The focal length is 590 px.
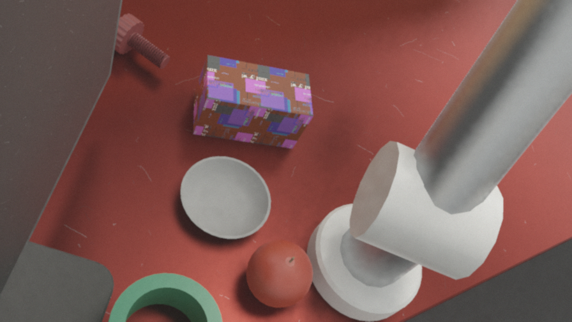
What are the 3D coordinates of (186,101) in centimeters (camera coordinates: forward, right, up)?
(73.7, -12.5, 7.4)

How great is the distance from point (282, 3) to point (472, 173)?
1.619ft

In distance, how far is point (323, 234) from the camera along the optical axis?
0.661 meters

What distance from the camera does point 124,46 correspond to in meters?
0.726

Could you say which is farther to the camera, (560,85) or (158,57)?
(158,57)

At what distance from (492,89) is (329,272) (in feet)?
0.889

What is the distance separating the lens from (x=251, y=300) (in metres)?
0.628

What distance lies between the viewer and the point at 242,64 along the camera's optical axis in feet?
2.303

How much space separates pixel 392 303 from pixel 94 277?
1.036 feet

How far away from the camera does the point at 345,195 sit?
74.5 cm

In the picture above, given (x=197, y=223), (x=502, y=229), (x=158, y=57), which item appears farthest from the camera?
(x=502, y=229)

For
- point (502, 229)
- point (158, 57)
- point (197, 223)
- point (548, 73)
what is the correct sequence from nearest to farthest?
point (548, 73) → point (197, 223) → point (158, 57) → point (502, 229)

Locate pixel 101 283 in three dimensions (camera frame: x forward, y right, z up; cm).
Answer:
(57.4, -18.0, -12.0)

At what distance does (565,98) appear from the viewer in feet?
1.559

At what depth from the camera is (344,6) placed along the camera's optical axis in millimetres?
945

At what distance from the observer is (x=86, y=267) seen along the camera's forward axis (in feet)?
1.893

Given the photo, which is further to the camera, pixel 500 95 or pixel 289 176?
pixel 289 176

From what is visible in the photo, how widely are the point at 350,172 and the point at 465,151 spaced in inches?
10.93

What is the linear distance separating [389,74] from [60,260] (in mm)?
548

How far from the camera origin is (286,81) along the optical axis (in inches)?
28.03

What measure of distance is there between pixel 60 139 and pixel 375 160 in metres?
0.303

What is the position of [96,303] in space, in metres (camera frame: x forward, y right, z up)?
(0.562, -0.182, -0.136)
